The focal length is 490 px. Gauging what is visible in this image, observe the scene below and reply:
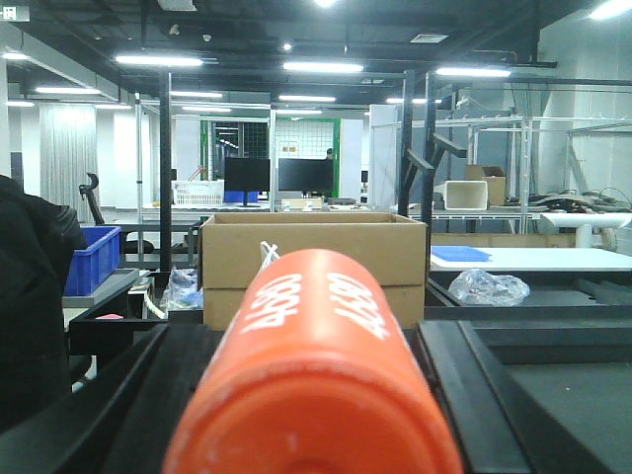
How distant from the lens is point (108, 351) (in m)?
1.231

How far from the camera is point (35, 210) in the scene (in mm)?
1028

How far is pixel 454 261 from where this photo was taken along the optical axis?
2.261 metres

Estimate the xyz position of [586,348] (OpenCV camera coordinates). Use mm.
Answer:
(590, 279, 1028)

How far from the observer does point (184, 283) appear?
4.610 feet

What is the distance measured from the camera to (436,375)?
3.35 inches

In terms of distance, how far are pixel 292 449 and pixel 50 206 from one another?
1.207 metres

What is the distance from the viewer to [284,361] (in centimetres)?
7.2

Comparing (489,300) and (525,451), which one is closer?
(525,451)

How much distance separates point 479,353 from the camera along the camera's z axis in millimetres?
93

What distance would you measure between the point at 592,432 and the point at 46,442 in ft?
2.995

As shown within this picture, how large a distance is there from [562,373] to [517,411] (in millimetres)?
1083

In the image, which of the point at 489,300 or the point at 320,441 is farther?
the point at 489,300

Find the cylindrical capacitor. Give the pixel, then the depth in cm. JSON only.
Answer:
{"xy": [316, 385], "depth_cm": 7.1}

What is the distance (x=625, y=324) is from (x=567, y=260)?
138.6 centimetres

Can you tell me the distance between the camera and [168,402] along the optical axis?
0.083m

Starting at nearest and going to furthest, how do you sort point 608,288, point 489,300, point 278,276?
point 278,276 → point 489,300 → point 608,288

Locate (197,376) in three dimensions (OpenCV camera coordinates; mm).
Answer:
(-19, 30, 89)
